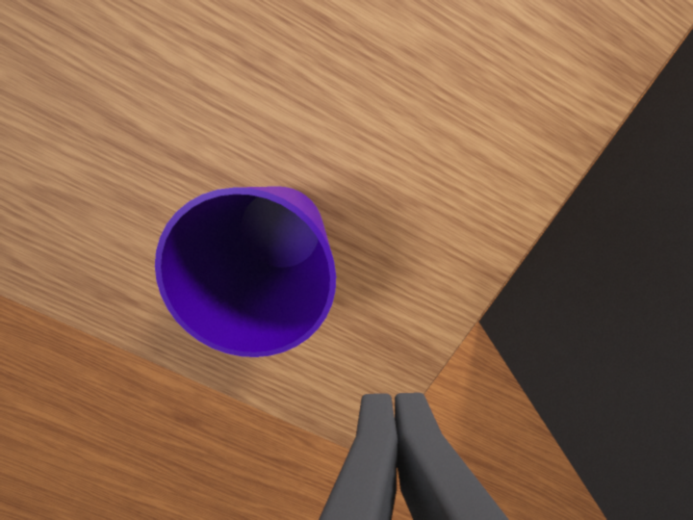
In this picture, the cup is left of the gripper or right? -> left
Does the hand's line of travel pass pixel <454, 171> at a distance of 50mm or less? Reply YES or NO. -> NO
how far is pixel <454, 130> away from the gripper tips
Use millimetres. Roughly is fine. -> 205
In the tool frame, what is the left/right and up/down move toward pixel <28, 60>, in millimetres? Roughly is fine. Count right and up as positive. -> (-224, 131)
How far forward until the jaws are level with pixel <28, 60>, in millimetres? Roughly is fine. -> 177
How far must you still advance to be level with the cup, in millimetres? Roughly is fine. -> 153
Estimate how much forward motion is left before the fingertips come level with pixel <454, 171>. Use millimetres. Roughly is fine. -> 176
